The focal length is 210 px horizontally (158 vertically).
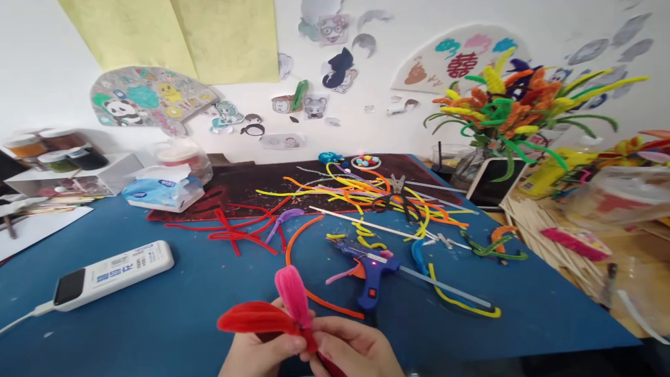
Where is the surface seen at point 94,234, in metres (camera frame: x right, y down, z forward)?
(-0.483, 0.125, 0.356)

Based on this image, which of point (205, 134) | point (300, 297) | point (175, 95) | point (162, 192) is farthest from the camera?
point (205, 134)

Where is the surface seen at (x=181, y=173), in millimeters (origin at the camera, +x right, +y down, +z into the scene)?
(-341, -44, 420)

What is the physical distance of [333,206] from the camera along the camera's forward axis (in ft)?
1.634

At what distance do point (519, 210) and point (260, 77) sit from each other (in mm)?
751

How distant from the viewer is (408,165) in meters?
0.681

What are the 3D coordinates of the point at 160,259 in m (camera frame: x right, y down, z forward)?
(-0.288, 0.156, 0.316)

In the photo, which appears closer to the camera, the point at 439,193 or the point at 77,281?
the point at 77,281

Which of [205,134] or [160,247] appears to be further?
[205,134]

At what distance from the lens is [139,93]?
1.405ft

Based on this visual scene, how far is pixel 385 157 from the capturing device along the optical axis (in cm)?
72.3

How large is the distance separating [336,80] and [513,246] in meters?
0.592

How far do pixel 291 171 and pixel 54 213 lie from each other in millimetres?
614

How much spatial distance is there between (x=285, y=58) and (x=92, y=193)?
27.89 inches

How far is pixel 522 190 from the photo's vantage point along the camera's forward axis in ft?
2.295

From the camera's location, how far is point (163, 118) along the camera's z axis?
1.605ft

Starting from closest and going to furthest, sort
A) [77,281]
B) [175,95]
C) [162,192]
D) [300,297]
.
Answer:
1. [300,297]
2. [77,281]
3. [162,192]
4. [175,95]

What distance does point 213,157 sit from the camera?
1.973ft

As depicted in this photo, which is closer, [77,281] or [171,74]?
[77,281]

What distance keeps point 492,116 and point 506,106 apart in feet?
0.189

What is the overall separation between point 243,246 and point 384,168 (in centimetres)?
46.5

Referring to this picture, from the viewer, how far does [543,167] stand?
0.657m

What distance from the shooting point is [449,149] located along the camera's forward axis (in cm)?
68.1
